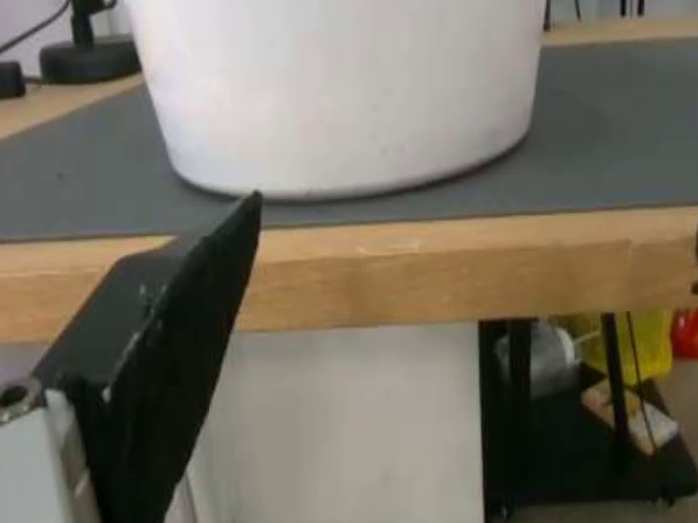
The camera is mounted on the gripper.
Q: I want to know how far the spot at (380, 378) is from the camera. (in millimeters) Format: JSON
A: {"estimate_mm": 1028}
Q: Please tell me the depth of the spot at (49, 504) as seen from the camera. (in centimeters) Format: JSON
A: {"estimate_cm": 7}
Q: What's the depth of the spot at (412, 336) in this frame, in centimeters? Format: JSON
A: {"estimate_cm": 99}
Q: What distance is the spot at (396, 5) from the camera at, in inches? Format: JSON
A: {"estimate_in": 8}
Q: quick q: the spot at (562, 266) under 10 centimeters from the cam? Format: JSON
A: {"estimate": false}
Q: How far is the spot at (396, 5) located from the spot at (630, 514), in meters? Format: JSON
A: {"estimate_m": 1.14}
